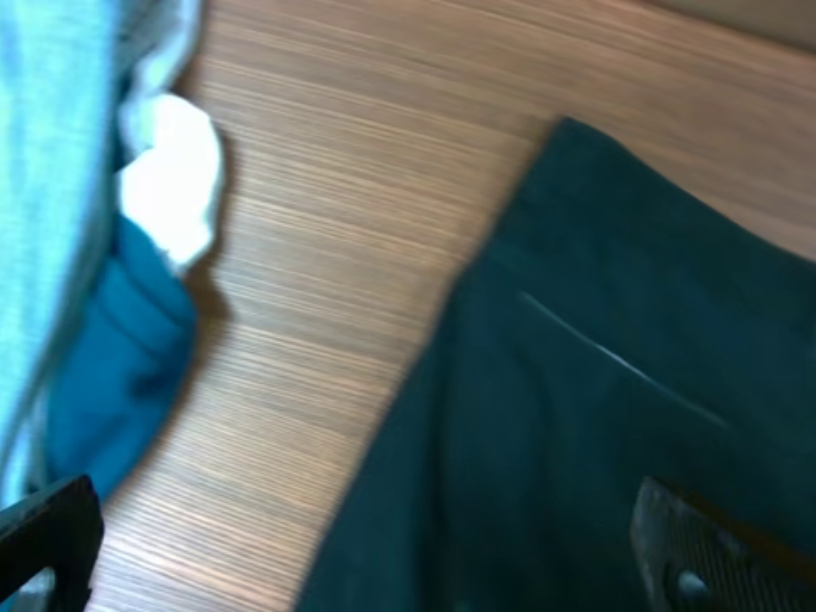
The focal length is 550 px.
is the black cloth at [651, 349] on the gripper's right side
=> yes
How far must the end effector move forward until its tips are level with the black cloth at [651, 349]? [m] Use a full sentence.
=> Counting only the direction the gripper points, the black cloth at [651, 349] is ahead of the jaw tips by 0.18 m.
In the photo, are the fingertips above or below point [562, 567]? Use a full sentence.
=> In the photo, the fingertips are above point [562, 567].
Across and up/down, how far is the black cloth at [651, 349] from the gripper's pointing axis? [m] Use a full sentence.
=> The alignment correction needed for the black cloth at [651, 349] in the end effector's frame is 0.15 m to the right and 0.08 m down.
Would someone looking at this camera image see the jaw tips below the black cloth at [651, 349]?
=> Yes.
